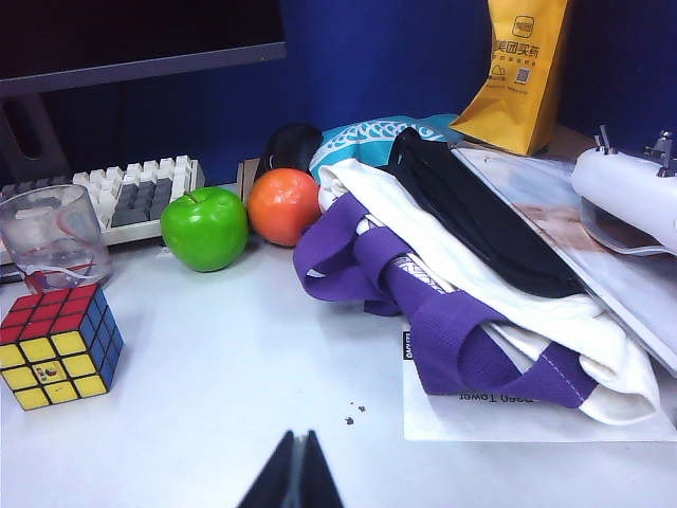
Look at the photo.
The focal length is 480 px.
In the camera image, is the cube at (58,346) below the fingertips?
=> No.
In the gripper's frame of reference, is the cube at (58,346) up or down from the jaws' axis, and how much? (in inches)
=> The gripper should go 5 in down.
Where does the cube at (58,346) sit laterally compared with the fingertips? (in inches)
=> Roughly 7 in to the left.
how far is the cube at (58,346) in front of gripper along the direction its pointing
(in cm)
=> The cube at (58,346): 17 cm.
